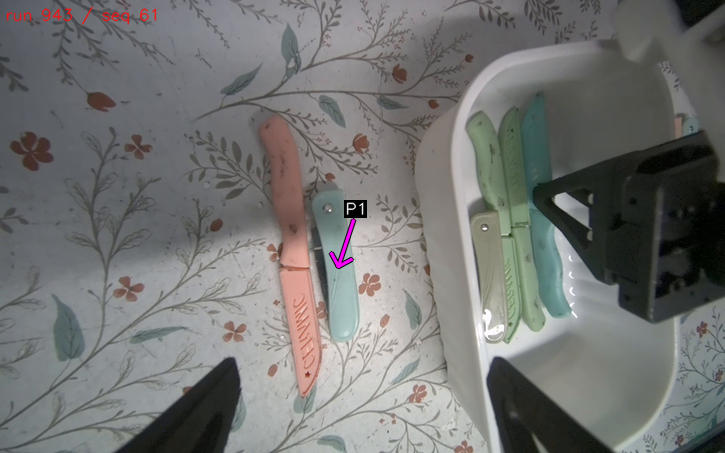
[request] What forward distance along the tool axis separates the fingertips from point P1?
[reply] 0.07 meters.
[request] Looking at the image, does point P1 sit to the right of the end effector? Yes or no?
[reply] No.
